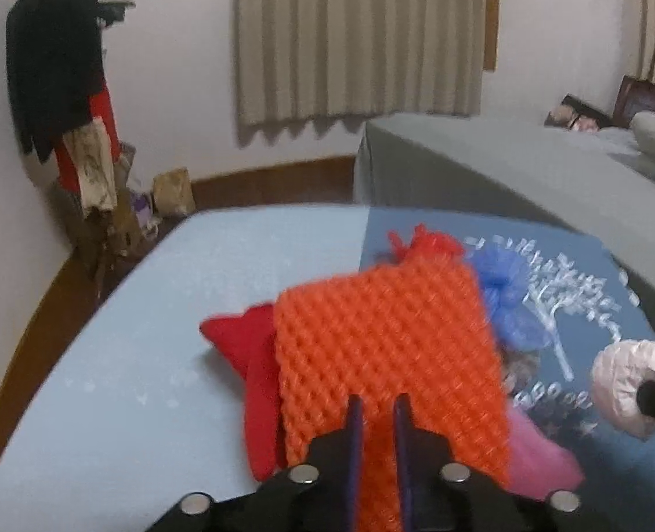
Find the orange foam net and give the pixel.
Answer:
(383, 369)

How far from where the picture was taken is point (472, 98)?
2.036 meters

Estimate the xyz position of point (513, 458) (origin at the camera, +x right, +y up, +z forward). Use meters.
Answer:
(0.093, -0.097, 0.143)

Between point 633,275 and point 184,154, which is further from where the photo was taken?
point 184,154

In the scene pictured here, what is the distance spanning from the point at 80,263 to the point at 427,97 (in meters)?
2.142

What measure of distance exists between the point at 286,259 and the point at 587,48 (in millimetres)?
3322

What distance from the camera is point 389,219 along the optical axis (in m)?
0.438

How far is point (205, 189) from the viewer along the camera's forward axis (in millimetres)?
2008

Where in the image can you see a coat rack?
[64,86]

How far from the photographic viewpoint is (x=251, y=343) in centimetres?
18.7

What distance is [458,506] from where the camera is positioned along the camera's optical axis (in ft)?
0.195

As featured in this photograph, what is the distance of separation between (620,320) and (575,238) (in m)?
0.181

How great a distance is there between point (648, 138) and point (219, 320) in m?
1.807

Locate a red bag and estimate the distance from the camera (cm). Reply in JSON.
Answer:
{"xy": [249, 359], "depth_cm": 18.3}

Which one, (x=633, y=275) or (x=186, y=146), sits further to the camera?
(x=186, y=146)

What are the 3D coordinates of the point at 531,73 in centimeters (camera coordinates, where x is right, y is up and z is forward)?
(148.4, 156.2, 212.8)

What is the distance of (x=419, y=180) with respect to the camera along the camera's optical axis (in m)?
1.237

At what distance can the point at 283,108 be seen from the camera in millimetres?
1853

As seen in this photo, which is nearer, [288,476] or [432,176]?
[288,476]

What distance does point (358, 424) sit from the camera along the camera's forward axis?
9.9 cm
